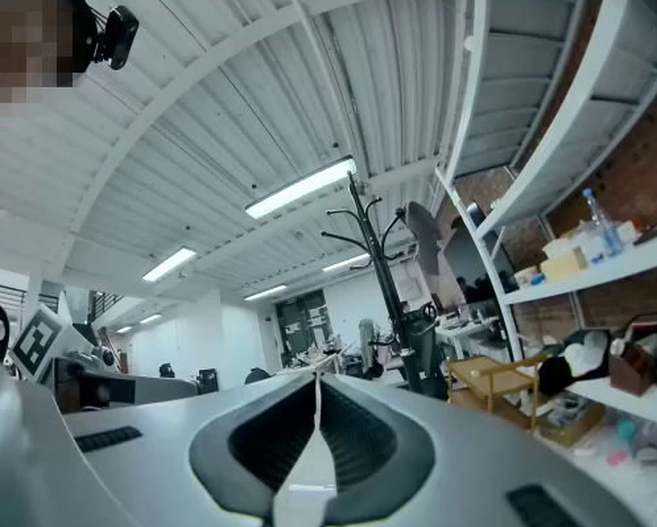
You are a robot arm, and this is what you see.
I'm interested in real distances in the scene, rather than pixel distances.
- Quick check: how far is the spot at [173, 181] from the spot at [375, 152]?
- about 222 cm
- How far away from the viewer does the spot at [375, 152] sit?
- about 213 cm
- The spot at [252, 353] and the spot at [496, 260]: which one is nearer to the camera?
- the spot at [496, 260]
- Between the spot at [238, 345] and the spot at [173, 181], which is nearer the lens?
- the spot at [173, 181]
- For this image, determine the depth of the spot at [370, 287].
- about 437 cm
- Depth reading at the spot at [143, 363]?
- about 405 cm
- I'd like to know the distance between the spot at [252, 353] and the spot at [143, 363].
- about 373 cm
